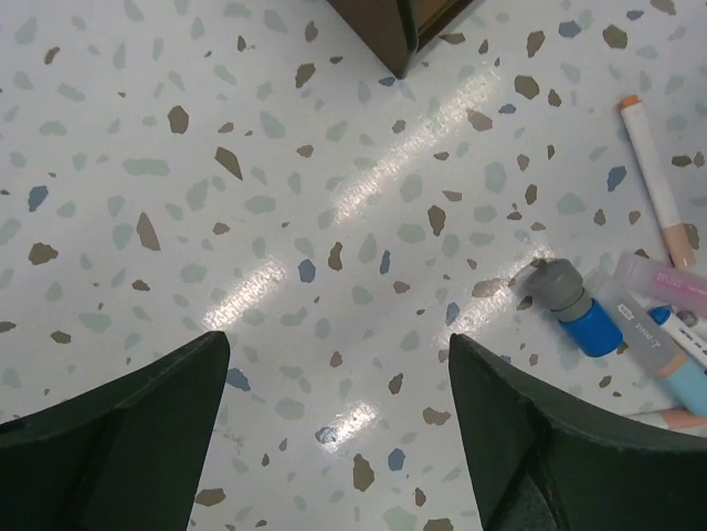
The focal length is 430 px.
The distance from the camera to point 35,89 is 0.289m.
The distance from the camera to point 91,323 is 0.294m.
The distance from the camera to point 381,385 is 0.298m.
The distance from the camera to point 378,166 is 0.295m.
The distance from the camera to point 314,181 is 0.295m.
